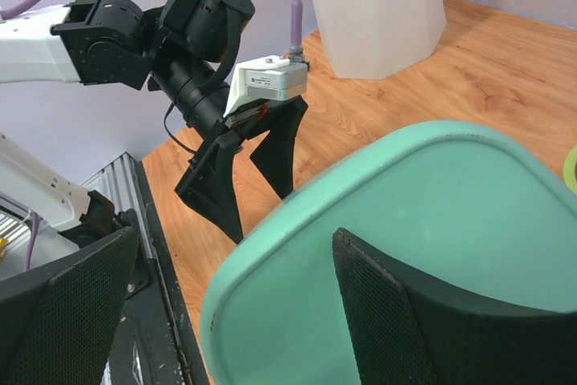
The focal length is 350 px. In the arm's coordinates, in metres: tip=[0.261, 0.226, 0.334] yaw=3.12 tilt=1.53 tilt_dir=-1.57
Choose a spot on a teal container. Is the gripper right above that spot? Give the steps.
Teal container: pixel (442, 194)
Where the gripper would land: (365, 371)
Gap right in the picture: about 0.086 m
Gap up in the picture: about 0.010 m
Picture right, in the arm's axes = (cos(yaw), sin(yaw)) = (cos(3.12), sin(3.12)) = (-1.000, 0.022)
Picture up, in the arm's axes = (-sin(yaw), cos(yaw)) = (-0.022, -1.000)
Move = gap right * picture right + gap up * picture up = 0.086 * (-1.000, 0.022) + 0.010 * (-0.022, -1.000) = (-0.086, -0.008) m
Target = tip + move = (0.261, 0.226) + (-0.086, -0.008) = (0.175, 0.218) m
Length of the move = sqrt((-0.086)^2 + (-0.008)^2) = 0.086 m
Lined up (within 0.02 m)? 0.086 >= 0.02, so no
